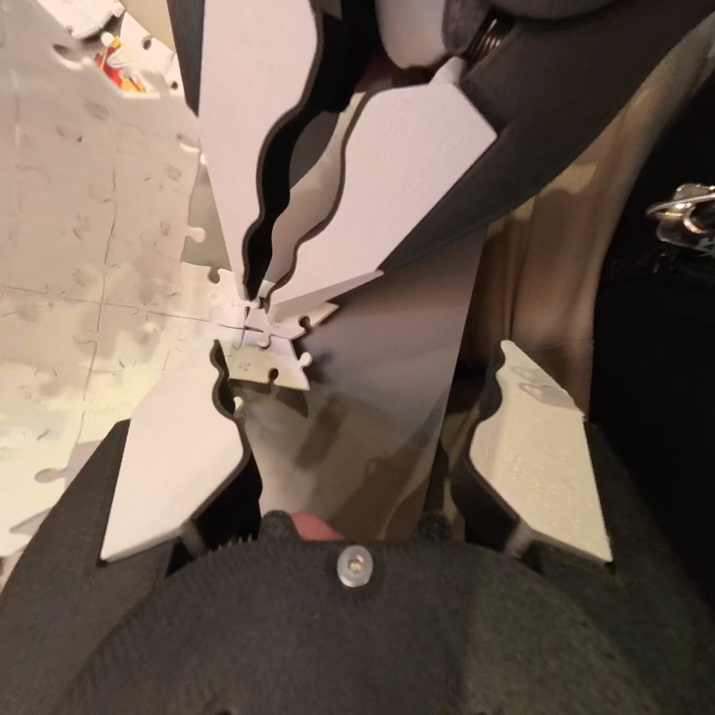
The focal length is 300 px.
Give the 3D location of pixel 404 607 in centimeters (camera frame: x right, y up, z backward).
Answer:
(0.7, -3.7, -4.4)

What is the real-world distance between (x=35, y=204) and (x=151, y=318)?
43mm

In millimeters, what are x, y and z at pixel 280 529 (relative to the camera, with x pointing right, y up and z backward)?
(-15, -33, -57)

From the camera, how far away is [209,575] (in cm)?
4.8

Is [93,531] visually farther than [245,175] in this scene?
No

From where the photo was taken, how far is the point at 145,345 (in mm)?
113

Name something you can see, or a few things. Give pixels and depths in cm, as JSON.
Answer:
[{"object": "metal clip", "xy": [688, 216], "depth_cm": 5.7}, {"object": "partly built puzzle ball", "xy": [77, 270], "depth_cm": 9.5}]

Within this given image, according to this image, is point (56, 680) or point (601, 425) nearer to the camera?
point (56, 680)

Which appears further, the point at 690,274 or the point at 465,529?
the point at 465,529

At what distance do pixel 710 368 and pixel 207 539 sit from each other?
5.83 inches

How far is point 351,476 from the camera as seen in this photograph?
13.6 cm

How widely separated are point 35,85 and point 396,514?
17.9cm

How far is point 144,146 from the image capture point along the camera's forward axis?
0.318 feet

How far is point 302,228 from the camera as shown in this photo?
13.8cm

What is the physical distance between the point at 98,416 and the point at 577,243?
0.210 metres

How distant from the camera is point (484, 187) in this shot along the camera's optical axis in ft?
0.212

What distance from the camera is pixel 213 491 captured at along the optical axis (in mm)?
64

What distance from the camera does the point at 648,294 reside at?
0.111m
